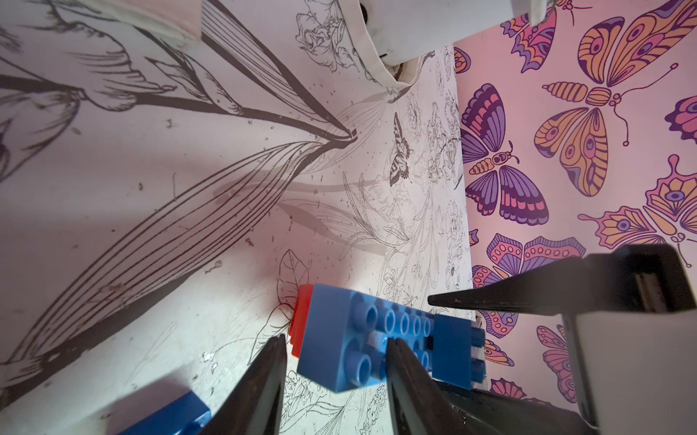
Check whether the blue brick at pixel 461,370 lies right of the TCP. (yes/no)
yes
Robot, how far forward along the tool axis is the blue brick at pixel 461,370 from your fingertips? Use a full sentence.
Projected onto the approach axis, the distance from the fingertips to the blue brick at pixel 461,370 comes to 0.017 m.
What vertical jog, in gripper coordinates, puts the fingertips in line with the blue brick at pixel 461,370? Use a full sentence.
The gripper's vertical error to the blue brick at pixel 461,370, expressed in its own frame, is 0.039 m down.
